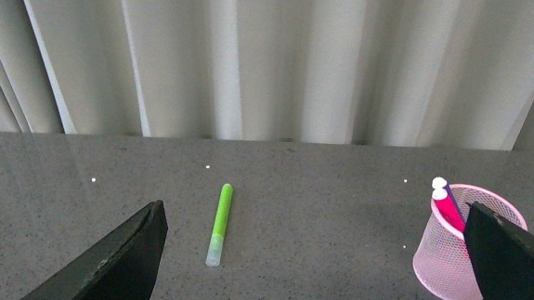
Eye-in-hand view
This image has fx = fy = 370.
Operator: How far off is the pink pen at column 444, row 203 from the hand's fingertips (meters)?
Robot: 0.322
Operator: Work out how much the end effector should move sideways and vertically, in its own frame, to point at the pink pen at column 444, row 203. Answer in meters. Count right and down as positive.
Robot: [0.161, 0.176]
